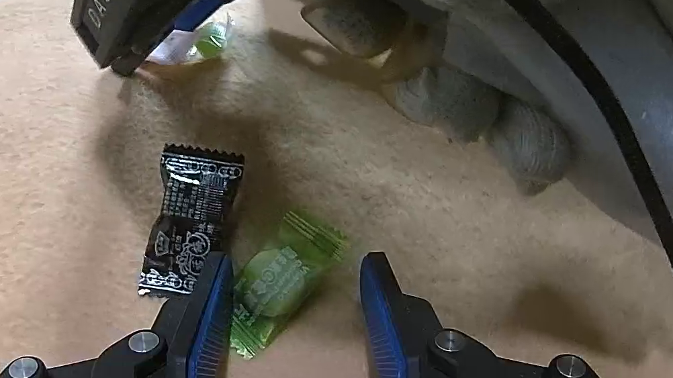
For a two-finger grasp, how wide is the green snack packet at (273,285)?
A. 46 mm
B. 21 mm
B. 21 mm
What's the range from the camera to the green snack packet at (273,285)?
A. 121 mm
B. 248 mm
A. 121 mm
